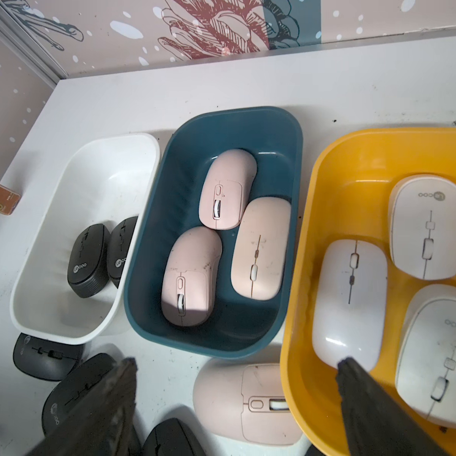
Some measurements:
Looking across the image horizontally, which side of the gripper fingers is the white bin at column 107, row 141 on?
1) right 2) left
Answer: 2)
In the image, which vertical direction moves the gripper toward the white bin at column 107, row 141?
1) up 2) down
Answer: 1)
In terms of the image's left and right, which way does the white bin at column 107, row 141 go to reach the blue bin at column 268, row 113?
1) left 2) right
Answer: 2)
